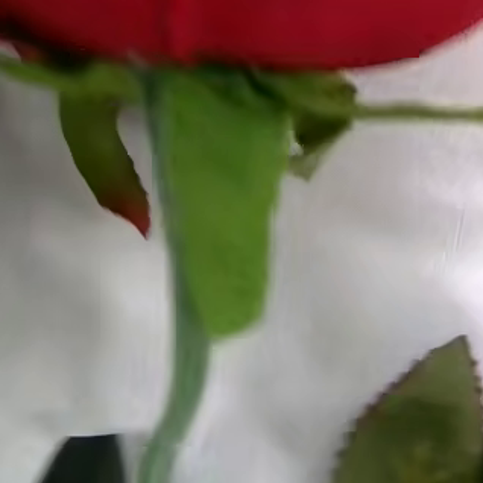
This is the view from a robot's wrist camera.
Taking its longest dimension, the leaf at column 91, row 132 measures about 2.1 cm.
